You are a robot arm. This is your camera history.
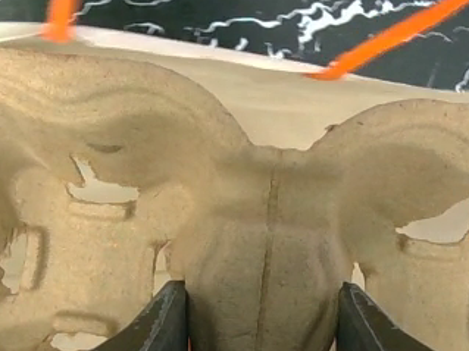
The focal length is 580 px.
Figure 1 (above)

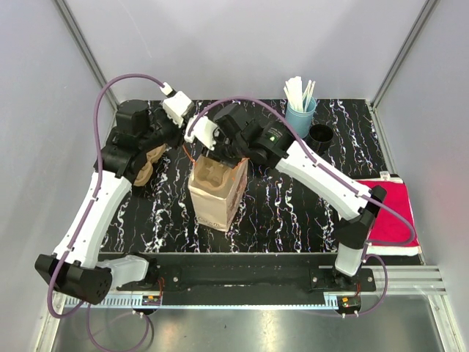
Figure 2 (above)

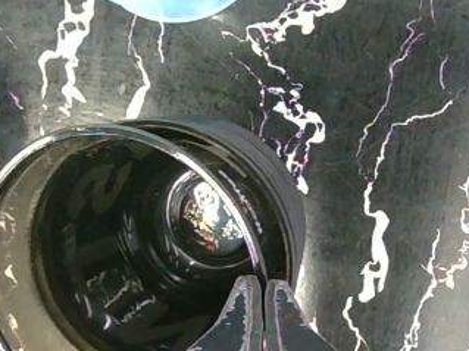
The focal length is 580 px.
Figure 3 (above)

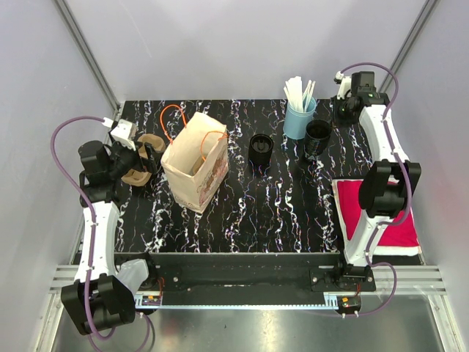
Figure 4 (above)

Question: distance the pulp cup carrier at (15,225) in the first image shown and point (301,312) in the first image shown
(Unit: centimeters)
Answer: The real-world distance between the pulp cup carrier at (15,225) in the first image shown and point (301,312) in the first image shown is approximately 9.7 centimeters.

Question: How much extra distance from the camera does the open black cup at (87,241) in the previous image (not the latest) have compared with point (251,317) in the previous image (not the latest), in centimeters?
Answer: From the viewpoint, the open black cup at (87,241) in the previous image (not the latest) is farther than point (251,317) in the previous image (not the latest) by approximately 9.3 centimeters.

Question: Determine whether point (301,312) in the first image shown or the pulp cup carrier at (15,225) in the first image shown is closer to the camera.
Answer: Between point (301,312) in the first image shown and the pulp cup carrier at (15,225) in the first image shown, the lens is nearest to point (301,312) in the first image shown.

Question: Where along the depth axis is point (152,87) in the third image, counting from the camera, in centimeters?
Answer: Relative to the camera, point (152,87) in the third image sits at a depth of 32.1 centimeters.

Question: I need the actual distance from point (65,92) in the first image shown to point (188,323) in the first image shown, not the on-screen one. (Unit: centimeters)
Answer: Measured point to point, point (65,92) in the first image shown and point (188,323) in the first image shown are 6.5 centimeters apart.

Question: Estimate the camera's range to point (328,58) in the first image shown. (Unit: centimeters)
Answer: From the lens, point (328,58) in the first image shown is about 46.3 centimeters away.

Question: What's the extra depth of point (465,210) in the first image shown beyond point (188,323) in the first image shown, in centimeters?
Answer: With point (188,323) in the first image shown set to zero depth, point (465,210) in the first image shown sits at 3.1 centimeters.

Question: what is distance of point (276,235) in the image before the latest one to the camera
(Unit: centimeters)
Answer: The picture puts point (276,235) in the image before the latest one at a depth of 16.6 centimeters.

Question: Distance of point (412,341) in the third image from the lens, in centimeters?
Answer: The picture puts point (412,341) in the third image at a depth of 31.7 centimeters.

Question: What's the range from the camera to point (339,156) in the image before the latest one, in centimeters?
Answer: Along the camera's viewing axis, point (339,156) in the image before the latest one is 31.0 centimeters out.

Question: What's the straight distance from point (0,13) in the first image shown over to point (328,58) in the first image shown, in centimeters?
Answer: Taking depth into account, point (0,13) in the first image shown and point (328,58) in the first image shown are 23.8 centimeters apart.

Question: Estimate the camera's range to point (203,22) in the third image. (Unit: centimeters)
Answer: Along the camera's viewing axis, point (203,22) in the third image is 31.2 centimeters out.

